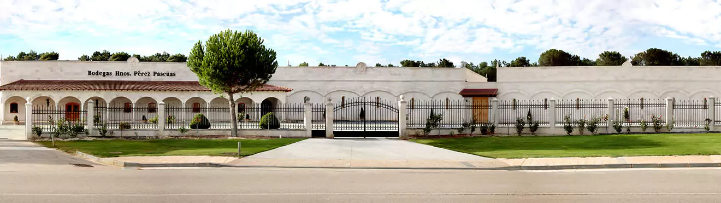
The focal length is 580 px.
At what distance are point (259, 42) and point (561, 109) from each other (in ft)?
50.4

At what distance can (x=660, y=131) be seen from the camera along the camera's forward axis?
27062 mm

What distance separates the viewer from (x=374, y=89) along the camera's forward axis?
44625mm

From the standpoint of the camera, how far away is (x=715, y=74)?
4238cm

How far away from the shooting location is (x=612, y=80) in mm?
42344

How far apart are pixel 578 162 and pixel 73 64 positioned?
132 feet

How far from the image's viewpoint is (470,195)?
1012 cm

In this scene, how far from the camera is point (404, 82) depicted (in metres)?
44.7

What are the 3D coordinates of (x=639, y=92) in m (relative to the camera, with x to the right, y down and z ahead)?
(20.45, -0.68, 42.25)

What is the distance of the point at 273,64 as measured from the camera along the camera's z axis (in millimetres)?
28891

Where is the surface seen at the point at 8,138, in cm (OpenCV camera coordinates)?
(-1604, 167, 2625)

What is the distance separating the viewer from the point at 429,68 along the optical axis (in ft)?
146

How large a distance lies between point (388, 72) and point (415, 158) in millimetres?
27282

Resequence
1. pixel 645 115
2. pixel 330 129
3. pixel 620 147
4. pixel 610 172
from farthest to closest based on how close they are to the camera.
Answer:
pixel 645 115, pixel 330 129, pixel 620 147, pixel 610 172

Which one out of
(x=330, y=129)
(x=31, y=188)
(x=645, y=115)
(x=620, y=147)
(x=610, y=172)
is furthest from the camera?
(x=645, y=115)

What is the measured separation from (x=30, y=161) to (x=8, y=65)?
32.5m

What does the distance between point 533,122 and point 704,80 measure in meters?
23.3

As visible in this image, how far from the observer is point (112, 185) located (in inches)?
446

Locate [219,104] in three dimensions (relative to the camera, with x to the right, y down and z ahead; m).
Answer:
(-10.57, 0.25, 43.28)

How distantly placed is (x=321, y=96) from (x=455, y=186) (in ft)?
112

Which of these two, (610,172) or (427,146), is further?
(427,146)

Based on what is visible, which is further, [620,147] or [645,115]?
[645,115]
